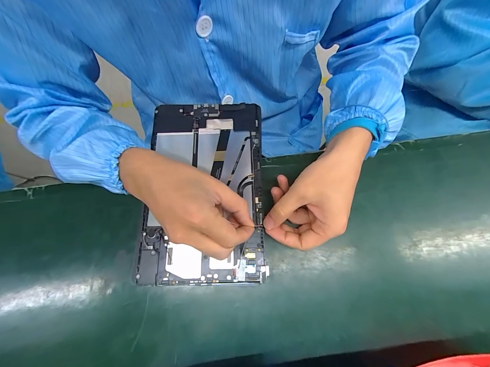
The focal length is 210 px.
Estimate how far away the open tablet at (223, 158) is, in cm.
27.7
